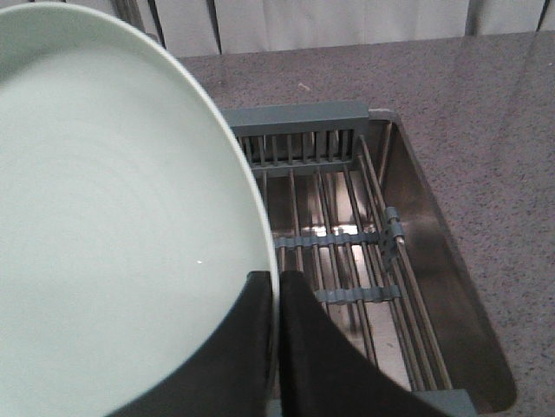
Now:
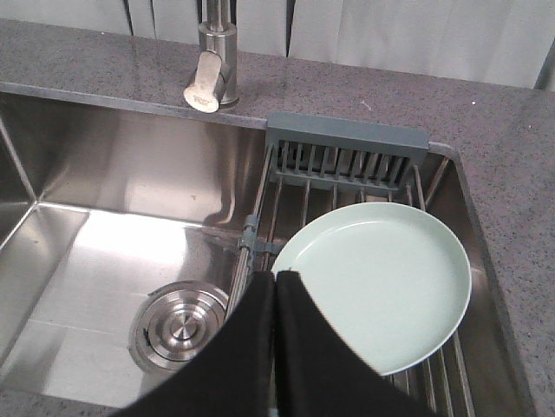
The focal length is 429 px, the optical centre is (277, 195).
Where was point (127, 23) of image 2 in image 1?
hidden
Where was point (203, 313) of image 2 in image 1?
hidden
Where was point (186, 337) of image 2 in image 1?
hidden
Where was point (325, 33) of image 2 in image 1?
[252, 23]
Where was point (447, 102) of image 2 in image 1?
[383, 66]
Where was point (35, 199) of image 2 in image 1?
hidden
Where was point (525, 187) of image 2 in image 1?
[465, 134]
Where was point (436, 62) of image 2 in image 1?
[366, 30]
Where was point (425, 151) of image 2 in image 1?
[366, 119]
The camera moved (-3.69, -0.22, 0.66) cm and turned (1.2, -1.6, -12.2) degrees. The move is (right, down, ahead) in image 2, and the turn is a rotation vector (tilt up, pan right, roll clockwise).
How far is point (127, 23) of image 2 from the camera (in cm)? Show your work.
Match in image 1: hidden, so can't triangulate
Estimated depth ≈ 65.9 cm
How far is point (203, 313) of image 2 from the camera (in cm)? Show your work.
Match in image 1: hidden, so can't triangulate
Estimated depth ≈ 56.9 cm
